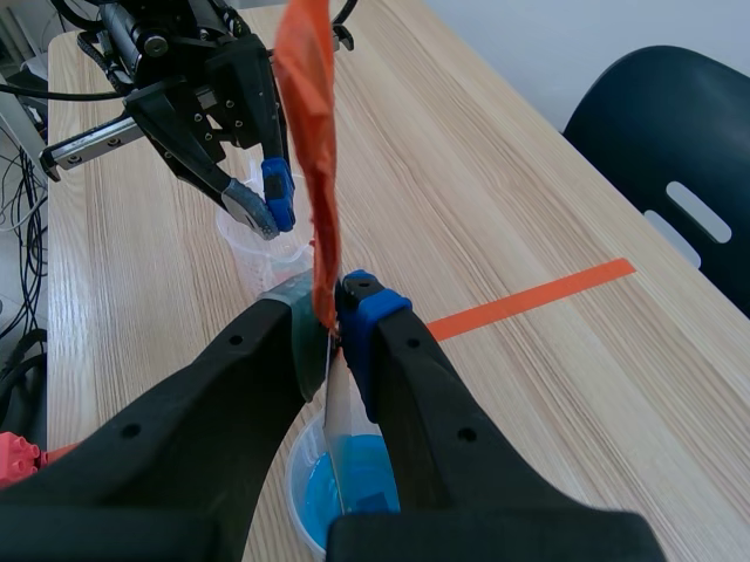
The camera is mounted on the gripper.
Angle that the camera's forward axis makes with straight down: 36 deg
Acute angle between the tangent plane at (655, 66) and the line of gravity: 37 deg
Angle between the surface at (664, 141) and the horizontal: 75 deg
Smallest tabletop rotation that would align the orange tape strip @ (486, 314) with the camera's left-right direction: 21 deg
